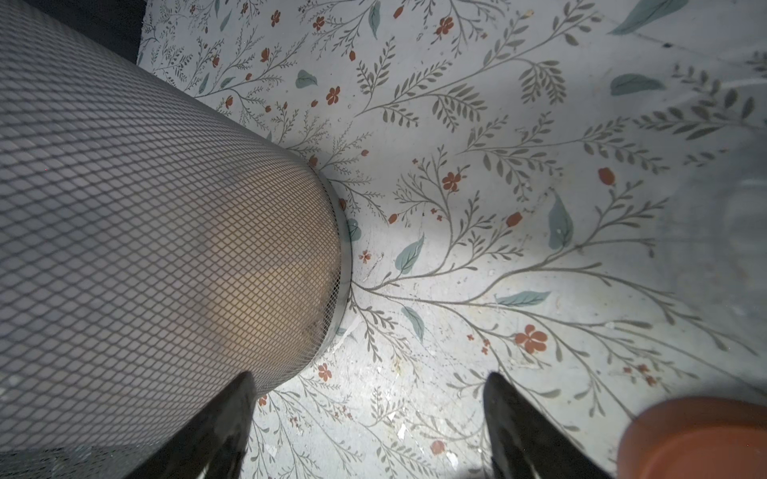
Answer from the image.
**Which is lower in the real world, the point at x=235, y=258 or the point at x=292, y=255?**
the point at x=292, y=255

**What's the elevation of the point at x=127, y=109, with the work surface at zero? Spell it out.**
fifteen centimetres

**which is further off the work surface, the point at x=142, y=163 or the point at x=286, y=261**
the point at x=142, y=163

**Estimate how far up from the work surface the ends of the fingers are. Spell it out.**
ten centimetres

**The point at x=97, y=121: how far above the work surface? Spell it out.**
sixteen centimetres

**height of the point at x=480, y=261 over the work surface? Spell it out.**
zero centimetres

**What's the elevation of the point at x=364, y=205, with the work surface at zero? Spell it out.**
zero centimetres

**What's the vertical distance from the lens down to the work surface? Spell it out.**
nineteen centimetres

